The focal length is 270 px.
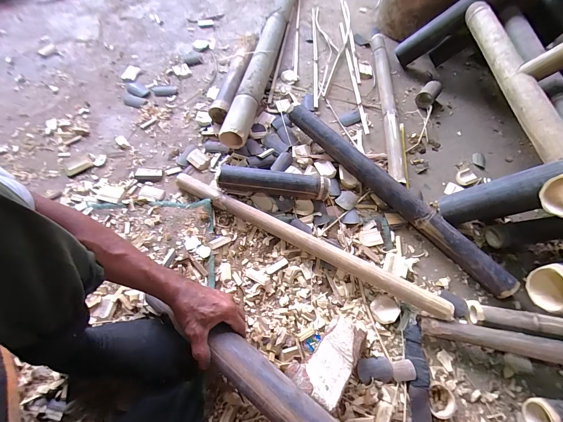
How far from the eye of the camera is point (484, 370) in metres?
0.512

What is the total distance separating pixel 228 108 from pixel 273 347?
585mm

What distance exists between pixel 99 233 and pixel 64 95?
64.1cm

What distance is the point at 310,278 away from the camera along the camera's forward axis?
56.9cm

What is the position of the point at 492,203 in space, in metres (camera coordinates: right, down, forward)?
(0.443, -0.017, 0.559)

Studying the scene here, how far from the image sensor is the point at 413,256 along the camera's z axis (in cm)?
61.4

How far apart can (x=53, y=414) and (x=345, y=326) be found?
501mm

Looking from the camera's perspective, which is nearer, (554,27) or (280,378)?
(280,378)

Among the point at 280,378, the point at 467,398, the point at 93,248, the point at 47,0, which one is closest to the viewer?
the point at 93,248

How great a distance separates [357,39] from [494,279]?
87.7 cm

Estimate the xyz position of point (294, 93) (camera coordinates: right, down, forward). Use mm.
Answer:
(41, -367, 834)

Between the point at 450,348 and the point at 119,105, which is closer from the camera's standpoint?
the point at 450,348

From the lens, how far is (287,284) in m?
0.565

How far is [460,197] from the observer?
0.603m

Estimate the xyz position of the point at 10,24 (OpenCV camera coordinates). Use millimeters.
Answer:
(-897, -617, 881)

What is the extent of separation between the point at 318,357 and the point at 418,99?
79.1 cm

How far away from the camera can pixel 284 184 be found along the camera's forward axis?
616 millimetres

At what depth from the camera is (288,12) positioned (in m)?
0.933

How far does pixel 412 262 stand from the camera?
60.8cm

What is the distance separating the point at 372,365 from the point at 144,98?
2.902ft

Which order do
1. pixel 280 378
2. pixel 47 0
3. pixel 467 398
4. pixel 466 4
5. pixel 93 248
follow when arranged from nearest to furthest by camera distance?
pixel 93 248, pixel 280 378, pixel 467 398, pixel 466 4, pixel 47 0

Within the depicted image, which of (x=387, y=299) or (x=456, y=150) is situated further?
(x=456, y=150)

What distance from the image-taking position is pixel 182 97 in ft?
2.606
